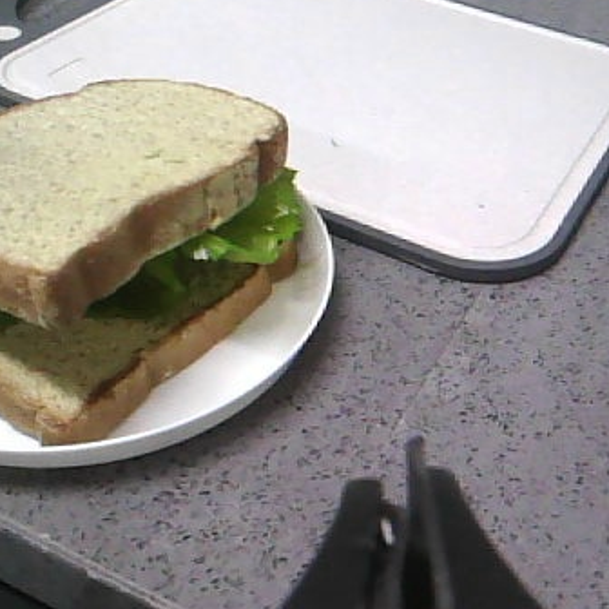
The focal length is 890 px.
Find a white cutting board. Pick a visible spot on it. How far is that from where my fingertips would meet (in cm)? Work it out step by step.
Where the fingertips would meet: pixel (409, 544), depth ~ 11.7 cm
White cutting board: pixel (457, 131), depth ~ 45.6 cm
Ahead = object depth - fingertip depth = 45.6 - 11.7 = 33.9 cm
Right of the fingertips ~ 3.3 cm
Down from the fingertips ~ -11.8 cm
Distance = sqrt(ahead**2 + right**2 + down**2) = sqrt(33.9**2 + 3.3**2 + (-11.8)**2) = 36.0 cm
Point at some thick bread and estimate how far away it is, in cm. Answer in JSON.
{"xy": [38, 203], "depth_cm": 28.0}
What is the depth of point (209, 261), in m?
0.34
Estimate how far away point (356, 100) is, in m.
0.47
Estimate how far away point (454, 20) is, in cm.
54.9
